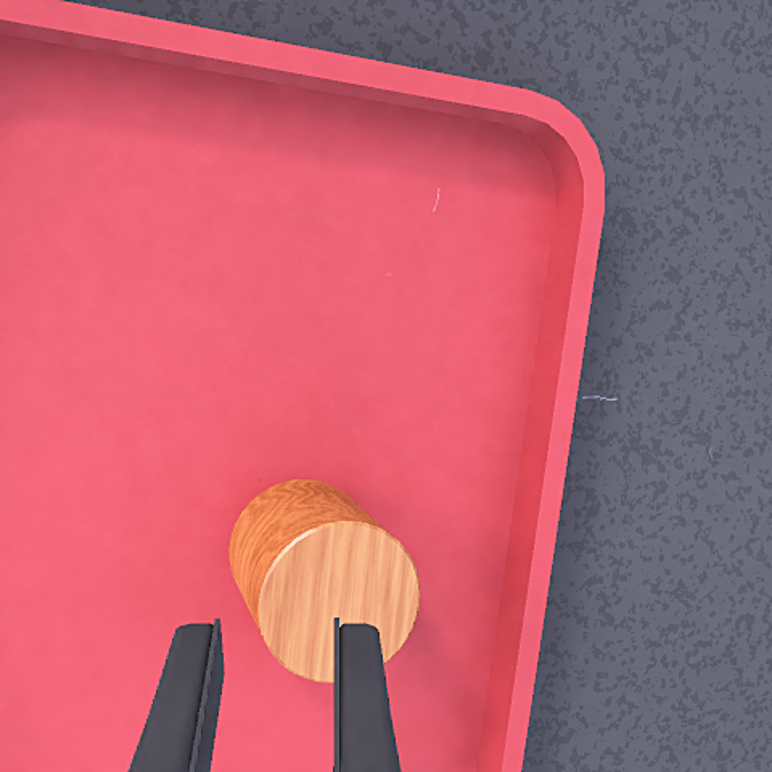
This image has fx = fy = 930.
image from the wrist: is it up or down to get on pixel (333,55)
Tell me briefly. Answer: Up from the camera's view.
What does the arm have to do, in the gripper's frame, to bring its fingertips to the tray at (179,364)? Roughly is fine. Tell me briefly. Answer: Looks like 3 cm to the left, 1 cm up and 8 cm forward.
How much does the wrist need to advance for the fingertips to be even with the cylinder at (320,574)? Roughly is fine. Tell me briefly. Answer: That'd be 4 cm.
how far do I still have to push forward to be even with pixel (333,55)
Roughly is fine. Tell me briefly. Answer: Approximately 10 cm.
